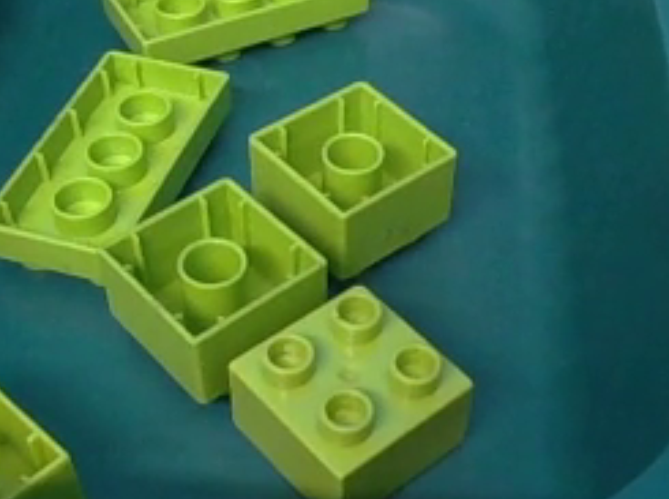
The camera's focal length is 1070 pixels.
**For a 0.048 meters opening, is the small square green lego at (342, 399) narrow enough?**
Yes

**Q: distance between the green brick at (124, 145) and the small square green lego at (342, 399)? In metres, please. Answer in a sentence.**
My estimate is 0.091 meters.

